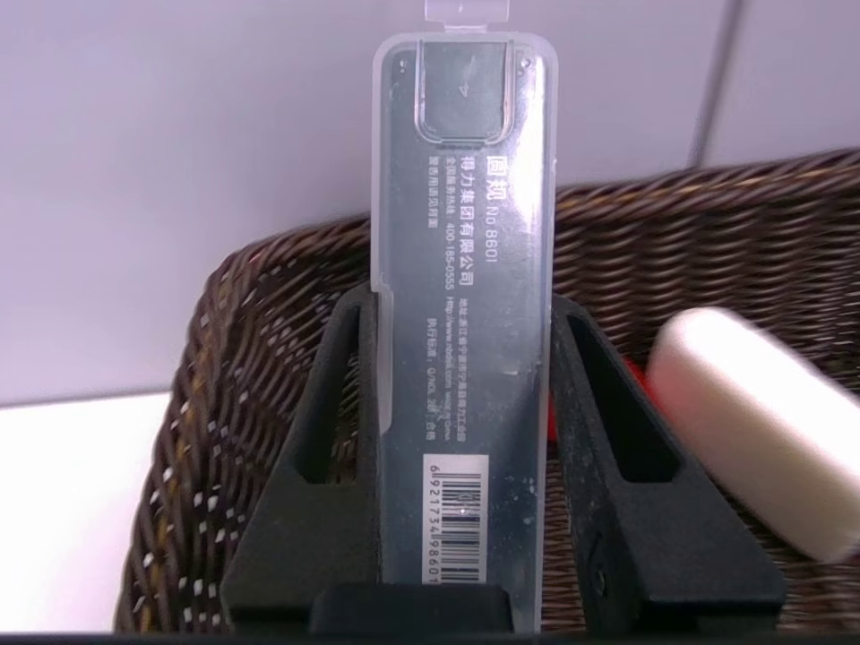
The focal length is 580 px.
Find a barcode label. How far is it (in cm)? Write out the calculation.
Position in the image: (455, 473)
Endpoints: (423, 518), (487, 519)
Size in the image = √((487 - 423)² + (519 - 518)²) = 64 px
True size ≈ 1.3 cm
Depth = focal length · true size / size in the image = 580 · 1.3 / 64 = 11.8 cm
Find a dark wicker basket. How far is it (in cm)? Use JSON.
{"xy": [829, 243], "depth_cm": 21.2}
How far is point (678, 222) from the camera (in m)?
0.204
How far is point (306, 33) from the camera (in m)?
0.171
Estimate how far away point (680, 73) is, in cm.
18.1
